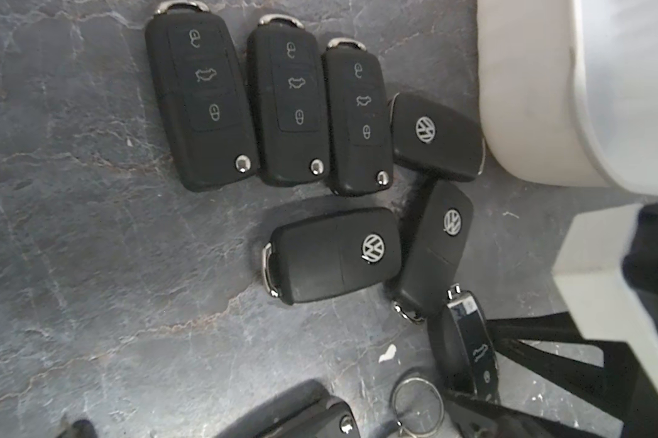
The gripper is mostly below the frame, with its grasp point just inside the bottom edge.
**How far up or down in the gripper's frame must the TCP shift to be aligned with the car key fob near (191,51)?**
up 63mm

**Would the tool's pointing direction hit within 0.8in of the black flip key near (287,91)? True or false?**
false

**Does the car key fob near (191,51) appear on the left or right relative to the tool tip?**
left

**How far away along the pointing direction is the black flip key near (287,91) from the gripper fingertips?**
113mm

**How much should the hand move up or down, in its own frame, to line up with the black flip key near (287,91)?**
up 46mm

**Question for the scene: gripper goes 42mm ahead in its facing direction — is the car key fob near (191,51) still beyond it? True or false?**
true

